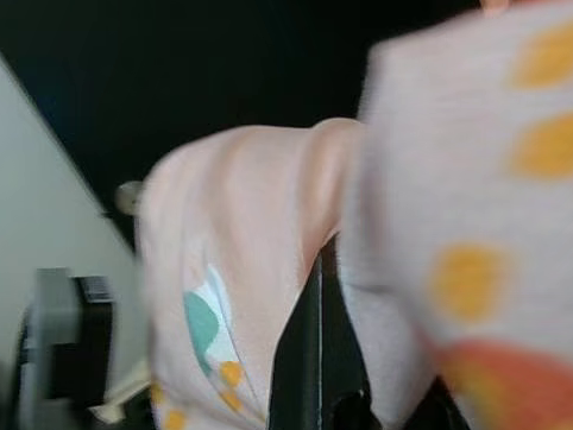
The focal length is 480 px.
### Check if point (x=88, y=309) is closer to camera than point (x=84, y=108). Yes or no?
yes

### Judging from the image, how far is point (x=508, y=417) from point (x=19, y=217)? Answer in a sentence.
The distance from point (x=508, y=417) to point (x=19, y=217) is 1.050 metres.

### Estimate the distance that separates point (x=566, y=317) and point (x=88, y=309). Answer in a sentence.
The real-world distance between point (x=566, y=317) and point (x=88, y=309) is approximately 0.192 metres.

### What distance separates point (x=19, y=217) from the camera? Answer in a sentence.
As far as I can tell, point (x=19, y=217) is 0.972 metres from the camera.

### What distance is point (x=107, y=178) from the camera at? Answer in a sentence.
Looking through the camera, point (x=107, y=178) is about 0.987 metres away.

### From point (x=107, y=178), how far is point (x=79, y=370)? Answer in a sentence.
In the real scene, point (x=107, y=178) and point (x=79, y=370) are separated by 0.818 metres, point to point.

